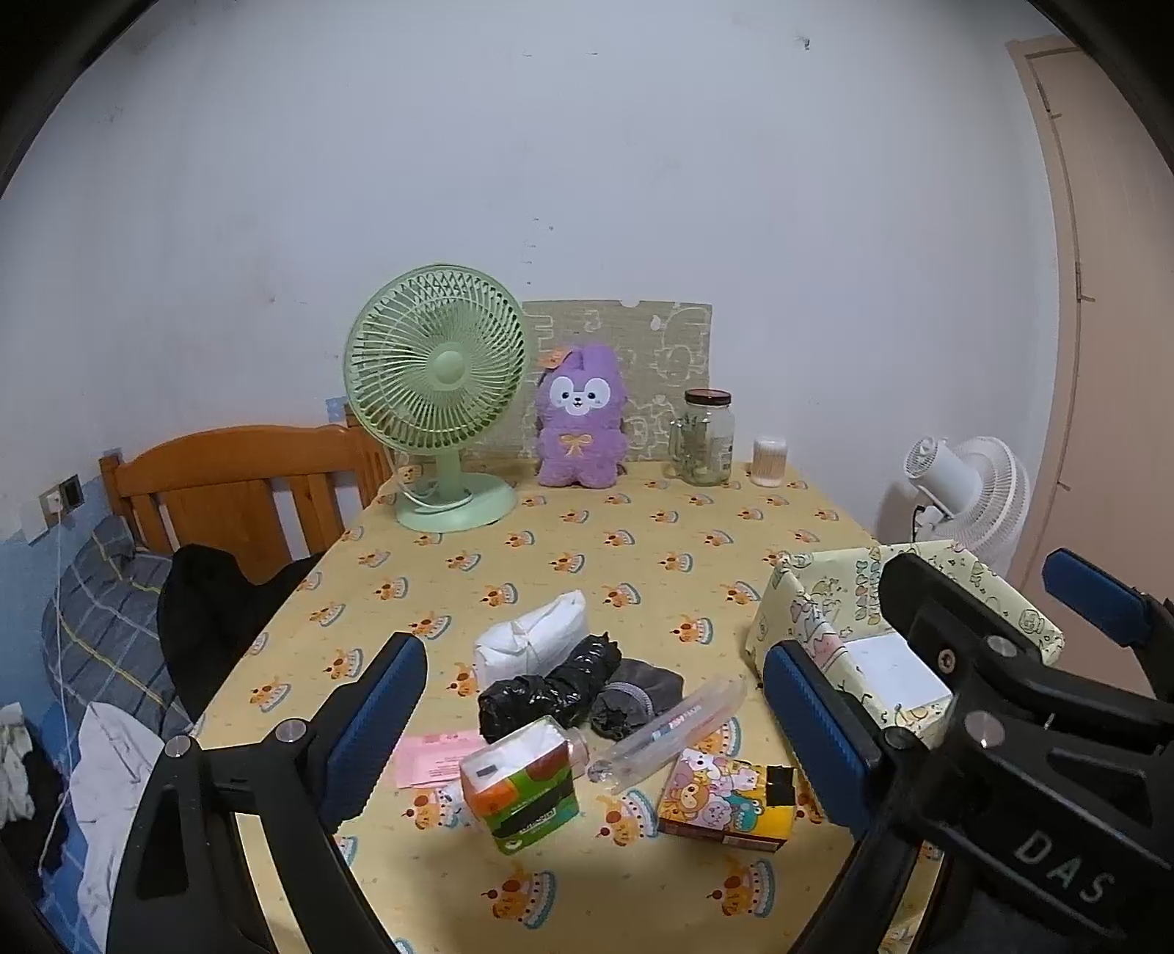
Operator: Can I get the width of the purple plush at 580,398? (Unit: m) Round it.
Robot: 0.12 m.
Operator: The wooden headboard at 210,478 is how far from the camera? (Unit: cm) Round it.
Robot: 71 cm.
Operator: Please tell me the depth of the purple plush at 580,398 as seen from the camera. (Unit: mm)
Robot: 650 mm.
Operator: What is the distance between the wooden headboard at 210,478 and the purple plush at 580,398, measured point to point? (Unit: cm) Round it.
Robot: 81 cm.
